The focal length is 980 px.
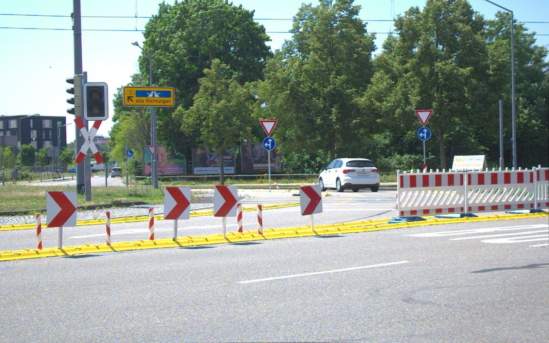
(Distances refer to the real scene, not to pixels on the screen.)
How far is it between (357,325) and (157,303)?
7.18 ft

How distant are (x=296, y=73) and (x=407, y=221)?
4089 cm

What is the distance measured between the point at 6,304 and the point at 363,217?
42.9 feet

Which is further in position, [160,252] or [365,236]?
[365,236]

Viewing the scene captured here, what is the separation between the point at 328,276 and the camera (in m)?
11.6

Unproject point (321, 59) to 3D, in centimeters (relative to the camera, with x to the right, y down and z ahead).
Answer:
(300, -669, 6050)

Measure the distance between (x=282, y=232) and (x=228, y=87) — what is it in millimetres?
53276

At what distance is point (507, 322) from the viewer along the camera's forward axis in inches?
339

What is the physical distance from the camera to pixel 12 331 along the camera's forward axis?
8.15 m

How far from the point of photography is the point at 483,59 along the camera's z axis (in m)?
55.1

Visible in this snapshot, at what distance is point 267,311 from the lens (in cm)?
907

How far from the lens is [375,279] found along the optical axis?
11.3 metres

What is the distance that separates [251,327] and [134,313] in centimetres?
134

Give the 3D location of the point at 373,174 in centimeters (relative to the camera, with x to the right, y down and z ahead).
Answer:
(421, 26, 4093)

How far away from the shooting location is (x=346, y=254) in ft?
46.5

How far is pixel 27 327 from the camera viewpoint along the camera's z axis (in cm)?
828

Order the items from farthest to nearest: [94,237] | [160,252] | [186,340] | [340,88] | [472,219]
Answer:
[340,88] → [472,219] → [94,237] → [160,252] → [186,340]

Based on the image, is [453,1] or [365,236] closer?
[365,236]

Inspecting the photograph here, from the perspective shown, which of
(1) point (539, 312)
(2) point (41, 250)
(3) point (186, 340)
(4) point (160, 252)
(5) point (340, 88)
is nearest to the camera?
(3) point (186, 340)

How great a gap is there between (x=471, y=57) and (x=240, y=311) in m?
48.4

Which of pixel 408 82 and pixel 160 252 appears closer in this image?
pixel 160 252

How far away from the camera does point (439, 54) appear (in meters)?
56.5

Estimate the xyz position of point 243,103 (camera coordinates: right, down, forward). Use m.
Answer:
(-2.02, -4.40, 67.47)
